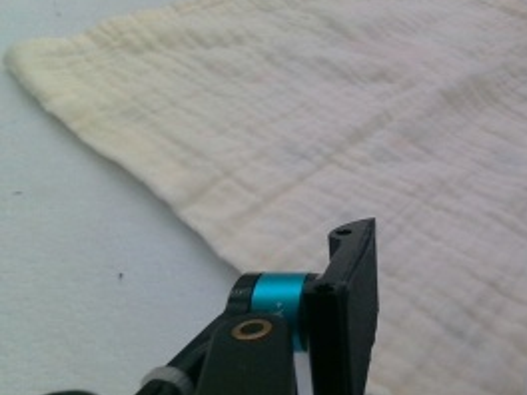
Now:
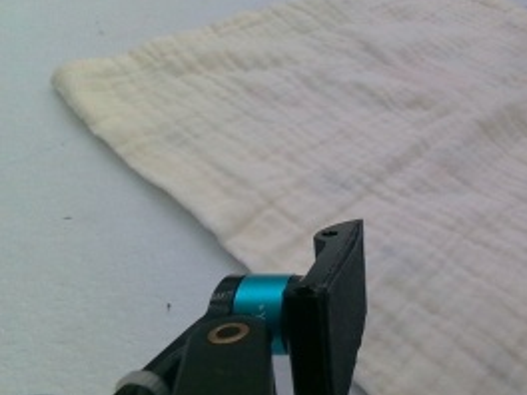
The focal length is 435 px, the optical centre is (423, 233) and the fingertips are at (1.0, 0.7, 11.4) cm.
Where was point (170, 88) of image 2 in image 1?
[128, 66]
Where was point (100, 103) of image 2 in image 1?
[53, 81]
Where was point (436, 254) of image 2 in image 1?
[395, 219]
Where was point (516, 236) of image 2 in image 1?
[477, 201]
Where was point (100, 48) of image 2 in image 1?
[56, 29]
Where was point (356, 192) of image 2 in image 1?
[316, 162]
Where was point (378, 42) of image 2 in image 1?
[343, 19]
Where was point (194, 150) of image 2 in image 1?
[151, 125]
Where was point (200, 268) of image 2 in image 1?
[154, 237]
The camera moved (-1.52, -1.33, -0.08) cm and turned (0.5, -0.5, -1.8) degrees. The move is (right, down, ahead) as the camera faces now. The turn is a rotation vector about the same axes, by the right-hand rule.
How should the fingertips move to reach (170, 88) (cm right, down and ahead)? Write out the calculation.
Same point in image 1: (128, 66)
Lens distortion: small
Without the rotation = (128, 66) rotated by (-0.5, 0.5, 1.8) degrees = (140, 62)
Disparity in x = 140 - 170 = -30 px
Pixels from centre = 140 - 423 = -283 px
Depth = (focal length · move right - pixels from centre · move ahead) / disparity = (435 · (-1.52) - (-283) · (-0.08)) / (-30) = (-661.2 - 22.64) / (-30) = -683.84 / (-30) = 22.8 cm
Right of the camera ≈ -13.4 cm
Down from the camera ≈ -7.7 cm
Offset = (right, down, depth) - fingertips = (-13.4, -7.7, 22.8) - (1.0, 0.7, 11.4) = (-14.4, -8.4, 11.4) cm
If I closed now, would that point be between the fingertips? no
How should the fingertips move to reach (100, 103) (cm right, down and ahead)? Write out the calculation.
Same point in image 1: (53, 81)
Lens distortion: small
Without the rotation = (53, 81) rotated by (-0.5, 0.5, 1.8) degrees = (65, 75)
Disparity in x = 65 - 100 = -35 px
Pixels from centre = 65 - 423 = -358 px
Depth = (focal length · move right - pixels from centre · move ahead) / disparity = (435 · (-1.52) - (-358) · (-0.08)) / (-35) = (-661.2 - 28.64) / (-35) = -689.84 / (-35) = 19.7 cm
Right of the camera ≈ -14.8 cm
Down from the camera ≈ -6.0 cm
Offset = (right, down, depth) - fingertips = (-14.8, -6.0, 19.7) - (1.0, 0.7, 11.4) = (-15.8, -6.7, 8.3) cm
If I closed now, would that point be between the fingertips? no
